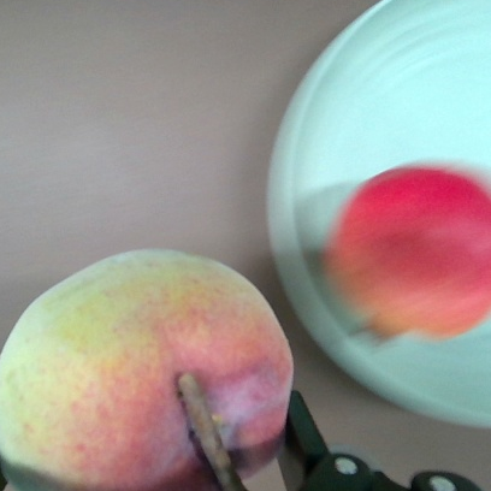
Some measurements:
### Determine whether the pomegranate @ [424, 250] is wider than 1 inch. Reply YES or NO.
YES

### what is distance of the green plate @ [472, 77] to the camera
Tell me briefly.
About 10 inches.

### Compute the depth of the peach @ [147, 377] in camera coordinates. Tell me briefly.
4 inches or so.

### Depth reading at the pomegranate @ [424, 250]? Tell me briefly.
About 7 inches.

